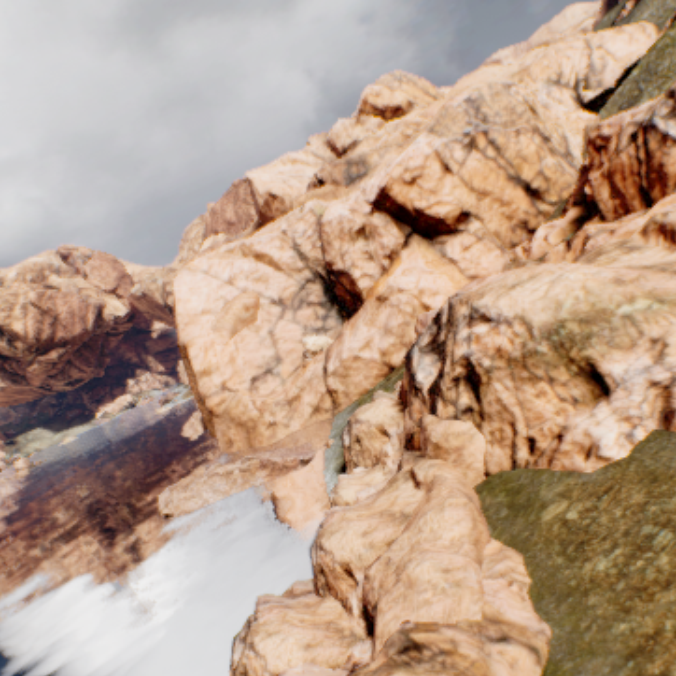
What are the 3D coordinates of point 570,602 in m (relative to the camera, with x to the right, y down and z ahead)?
(6.48, 7.36, 15.70)

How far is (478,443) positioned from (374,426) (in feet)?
30.5

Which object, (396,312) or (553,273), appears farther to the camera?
(396,312)

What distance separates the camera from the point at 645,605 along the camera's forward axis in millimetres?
14068

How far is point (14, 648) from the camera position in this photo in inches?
1315

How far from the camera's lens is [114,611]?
32.9 metres

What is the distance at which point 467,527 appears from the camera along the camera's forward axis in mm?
19530

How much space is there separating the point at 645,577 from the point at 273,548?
2217 cm

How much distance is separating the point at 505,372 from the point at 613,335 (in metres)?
4.31

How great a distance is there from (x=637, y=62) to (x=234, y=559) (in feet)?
247

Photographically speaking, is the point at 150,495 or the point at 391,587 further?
the point at 150,495

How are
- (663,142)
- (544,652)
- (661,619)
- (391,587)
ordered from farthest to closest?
(663,142)
(391,587)
(544,652)
(661,619)

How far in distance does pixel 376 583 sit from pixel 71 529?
47.2 metres

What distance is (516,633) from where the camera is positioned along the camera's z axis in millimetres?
14901

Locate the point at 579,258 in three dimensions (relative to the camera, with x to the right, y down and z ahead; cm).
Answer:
(1427, -443, 3650)

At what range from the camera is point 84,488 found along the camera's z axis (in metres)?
73.5

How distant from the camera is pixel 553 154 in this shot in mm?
65372

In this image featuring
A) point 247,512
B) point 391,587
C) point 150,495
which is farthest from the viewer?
point 150,495

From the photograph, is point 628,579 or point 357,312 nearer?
point 628,579

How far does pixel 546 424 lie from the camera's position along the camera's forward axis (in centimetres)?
2347

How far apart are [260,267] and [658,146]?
40668 mm

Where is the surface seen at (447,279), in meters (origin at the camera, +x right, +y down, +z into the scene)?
(10.42, -5.24, 58.68)

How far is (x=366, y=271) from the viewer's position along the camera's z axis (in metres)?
63.4
